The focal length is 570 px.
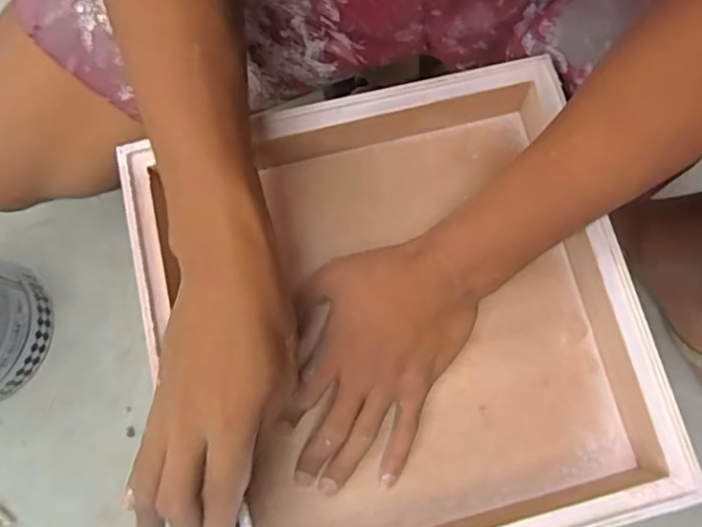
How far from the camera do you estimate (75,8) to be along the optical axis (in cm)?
42.1

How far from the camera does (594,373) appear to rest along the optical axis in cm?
39.4

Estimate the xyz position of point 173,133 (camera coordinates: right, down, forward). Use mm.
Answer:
(-97, -73, 325)

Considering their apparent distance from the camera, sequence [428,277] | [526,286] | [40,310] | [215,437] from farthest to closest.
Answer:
[40,310] → [526,286] → [428,277] → [215,437]

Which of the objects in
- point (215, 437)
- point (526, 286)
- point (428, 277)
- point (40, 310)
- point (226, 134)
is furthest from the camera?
point (40, 310)

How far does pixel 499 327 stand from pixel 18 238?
560 millimetres

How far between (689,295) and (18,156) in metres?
0.614

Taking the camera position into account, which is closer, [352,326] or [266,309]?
[266,309]

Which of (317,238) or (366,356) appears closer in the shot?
(366,356)

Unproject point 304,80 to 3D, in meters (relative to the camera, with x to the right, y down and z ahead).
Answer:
(-0.035, -0.147, 0.460)

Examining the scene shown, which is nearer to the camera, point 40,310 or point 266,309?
point 266,309

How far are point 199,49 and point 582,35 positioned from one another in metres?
0.246

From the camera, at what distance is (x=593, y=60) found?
0.373m

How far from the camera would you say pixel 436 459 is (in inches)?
15.22

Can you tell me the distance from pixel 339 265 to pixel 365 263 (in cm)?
1.8

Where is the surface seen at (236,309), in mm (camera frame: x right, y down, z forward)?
(-60, 25, 311)

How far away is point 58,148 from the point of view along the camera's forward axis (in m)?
0.457

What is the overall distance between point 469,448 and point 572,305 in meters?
0.128

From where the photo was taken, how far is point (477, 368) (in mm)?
399

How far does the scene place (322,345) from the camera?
0.379 m

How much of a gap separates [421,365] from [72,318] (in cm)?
44.2

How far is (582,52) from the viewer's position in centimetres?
37.7

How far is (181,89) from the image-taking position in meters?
0.321
